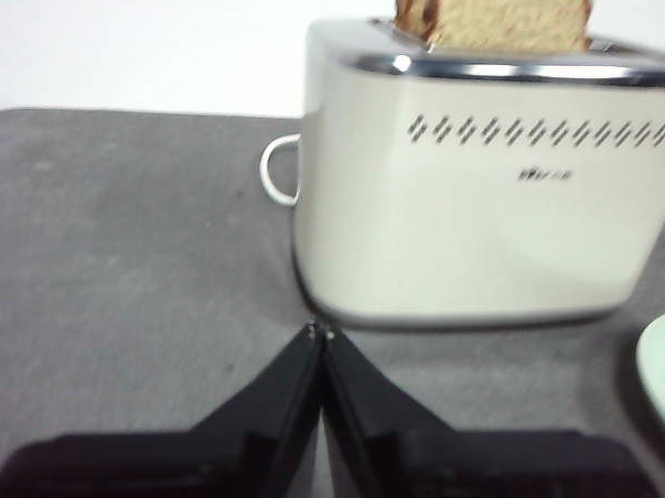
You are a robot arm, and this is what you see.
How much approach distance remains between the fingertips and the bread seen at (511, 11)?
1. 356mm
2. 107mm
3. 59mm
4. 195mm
4.
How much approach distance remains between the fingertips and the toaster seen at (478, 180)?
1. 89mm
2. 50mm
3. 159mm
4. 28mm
3.
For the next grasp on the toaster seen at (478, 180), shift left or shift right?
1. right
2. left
1.
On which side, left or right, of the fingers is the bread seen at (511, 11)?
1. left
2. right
2.
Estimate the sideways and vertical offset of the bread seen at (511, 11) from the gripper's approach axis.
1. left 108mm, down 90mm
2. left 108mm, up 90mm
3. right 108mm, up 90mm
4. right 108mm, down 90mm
3.
